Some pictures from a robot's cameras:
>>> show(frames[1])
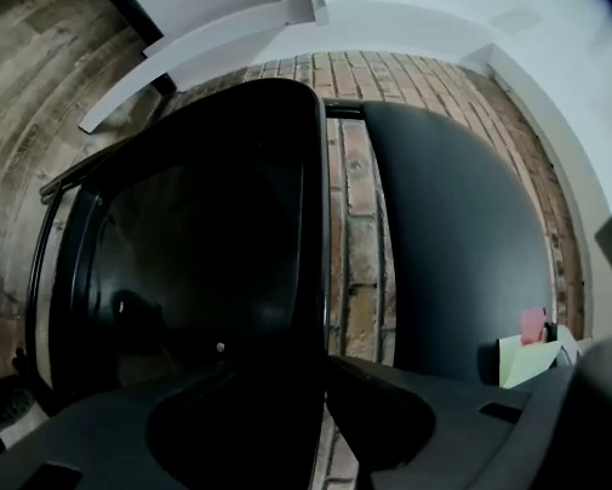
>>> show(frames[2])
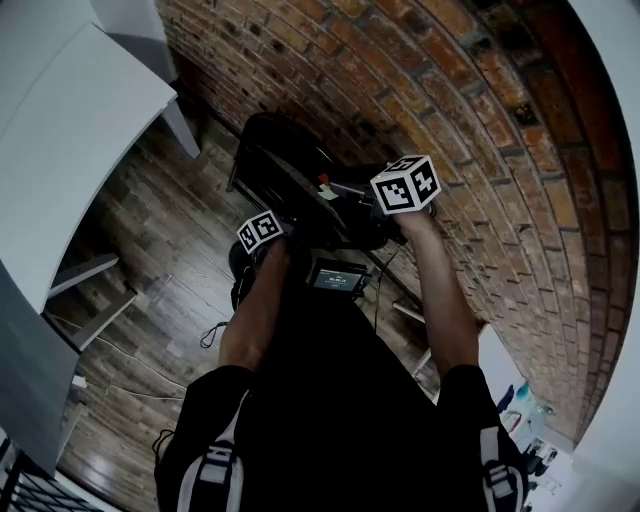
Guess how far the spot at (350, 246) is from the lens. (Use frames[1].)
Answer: 0.291 meters.
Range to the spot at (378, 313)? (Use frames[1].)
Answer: 0.255 meters.
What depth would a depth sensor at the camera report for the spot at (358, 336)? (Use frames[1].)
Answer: 0.249 meters.
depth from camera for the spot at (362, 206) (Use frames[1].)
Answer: 0.310 meters.
